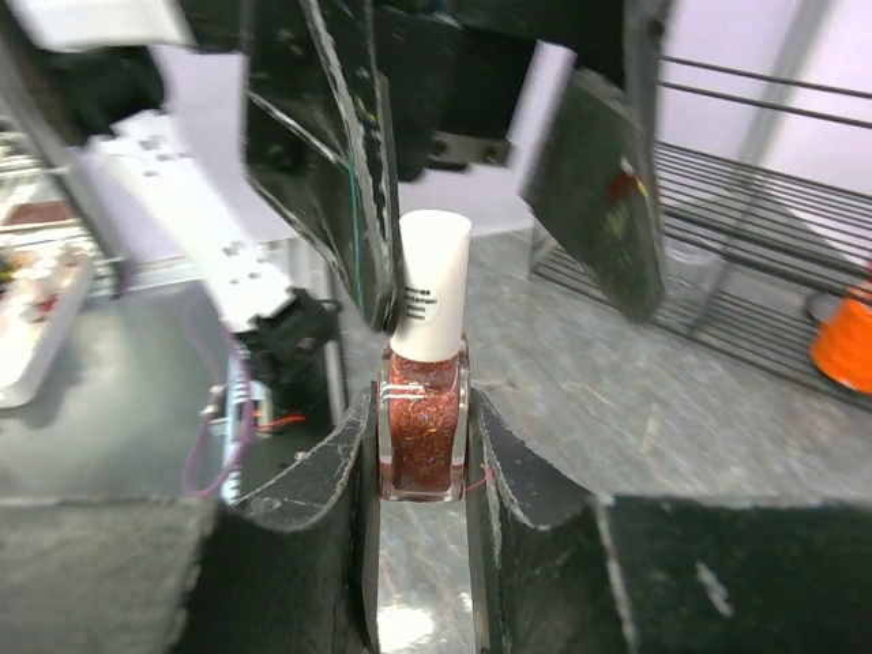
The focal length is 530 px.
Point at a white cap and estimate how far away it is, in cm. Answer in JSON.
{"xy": [428, 334], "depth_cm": 11.2}
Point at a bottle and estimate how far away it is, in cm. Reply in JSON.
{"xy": [425, 361], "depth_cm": 11.5}
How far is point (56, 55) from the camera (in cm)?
37.5
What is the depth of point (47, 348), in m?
0.657
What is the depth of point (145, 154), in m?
0.428
